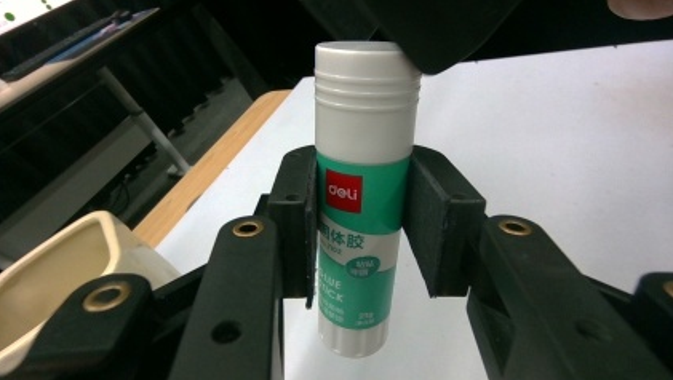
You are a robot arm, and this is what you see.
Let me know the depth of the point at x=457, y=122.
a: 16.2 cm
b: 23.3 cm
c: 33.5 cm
c
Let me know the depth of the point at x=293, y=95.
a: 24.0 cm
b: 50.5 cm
b
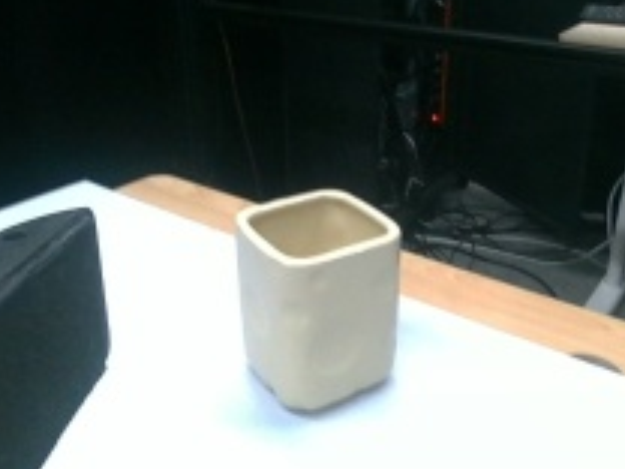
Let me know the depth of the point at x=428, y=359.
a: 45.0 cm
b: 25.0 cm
a
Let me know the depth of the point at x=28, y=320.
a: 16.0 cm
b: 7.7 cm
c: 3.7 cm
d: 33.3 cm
b
